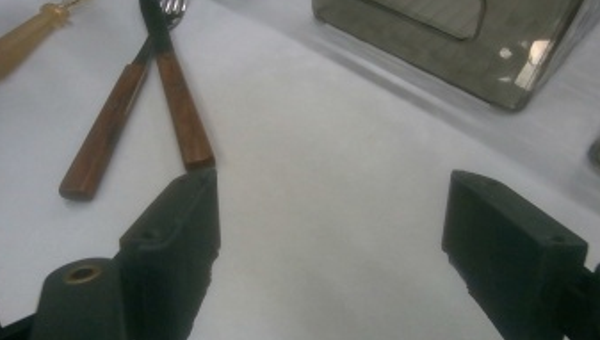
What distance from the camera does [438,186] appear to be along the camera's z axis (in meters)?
0.187

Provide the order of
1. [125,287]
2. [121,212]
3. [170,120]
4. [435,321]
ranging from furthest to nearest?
[170,120]
[121,212]
[435,321]
[125,287]

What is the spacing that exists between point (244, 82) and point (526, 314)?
20.3 centimetres

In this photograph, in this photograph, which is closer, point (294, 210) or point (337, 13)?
point (294, 210)

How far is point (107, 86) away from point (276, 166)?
0.442ft

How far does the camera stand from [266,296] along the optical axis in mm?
166

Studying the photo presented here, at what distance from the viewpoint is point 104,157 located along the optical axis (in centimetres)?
20.9

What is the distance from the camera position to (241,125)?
22.2 cm

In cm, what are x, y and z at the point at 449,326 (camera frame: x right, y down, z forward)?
(5.9, 6.2, 15.2)

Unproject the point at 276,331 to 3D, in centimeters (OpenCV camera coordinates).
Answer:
(-0.9, 6.6, 15.7)

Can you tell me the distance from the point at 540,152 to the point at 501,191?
0.429 feet

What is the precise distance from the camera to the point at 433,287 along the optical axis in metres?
0.161

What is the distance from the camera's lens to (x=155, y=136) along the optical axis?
8.77 inches

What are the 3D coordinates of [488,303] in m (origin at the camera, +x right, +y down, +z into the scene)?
(0.041, 0.029, 0.083)

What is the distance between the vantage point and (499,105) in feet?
0.678

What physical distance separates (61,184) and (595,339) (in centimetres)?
21.8

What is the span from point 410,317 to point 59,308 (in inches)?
5.24

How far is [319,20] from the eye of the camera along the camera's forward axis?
0.268 meters

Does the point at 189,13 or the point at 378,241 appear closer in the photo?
the point at 378,241

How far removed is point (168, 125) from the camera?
227 mm

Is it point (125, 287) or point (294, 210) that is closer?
point (125, 287)

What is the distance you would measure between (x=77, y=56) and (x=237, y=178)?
16.9 cm

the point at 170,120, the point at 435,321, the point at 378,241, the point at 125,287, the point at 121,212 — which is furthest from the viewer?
the point at 170,120
